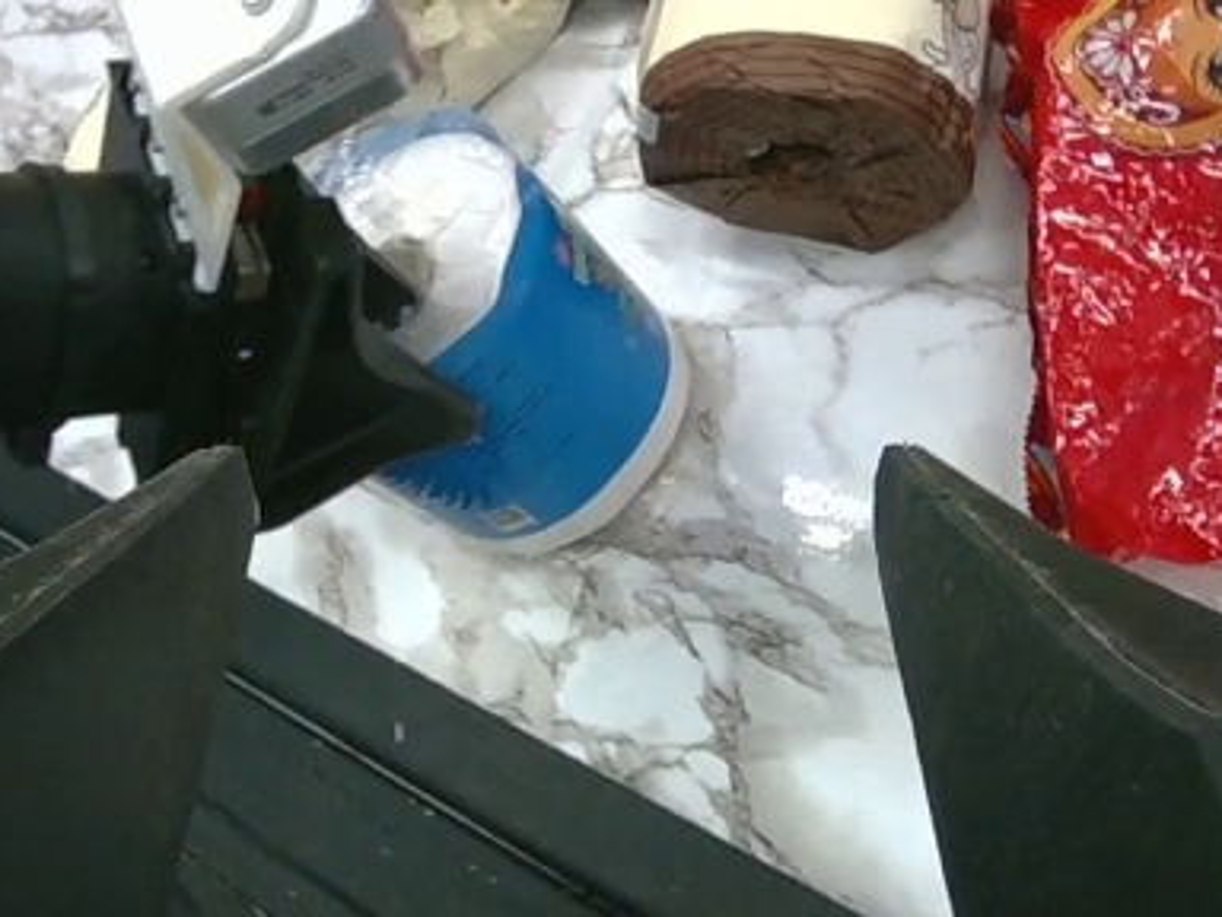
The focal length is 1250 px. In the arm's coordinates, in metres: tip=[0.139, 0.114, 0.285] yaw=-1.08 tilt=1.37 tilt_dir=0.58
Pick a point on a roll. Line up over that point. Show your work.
Roll: at (813, 42)
Where the gripper would land: (974, 762)
Error right in the image ≈ 0.001 m
Error up in the image ≈ 0.189 m
Image right, in the arm's axes = (cos(yaw), sin(yaw)) = (cos(-1.08), sin(-1.08)) = (0.471, -0.882)
Image up, in the arm's axes = (-sin(yaw), cos(yaw)) = (0.882, 0.471)
Move = error right × image right + error up × image up = 0.001 × (0.471, -0.882) + 0.189 × (0.882, 0.471) = (0.167, 0.088) m
Goal = tip + move = (0.139, 0.114) + (0.167, 0.088) = (0.306, 0.202) m
Length of the move = √(0.167² + 0.088²) = 0.189 m
Already lined up (within 0.02 m)? 0.189 ≥ 0.02, so no
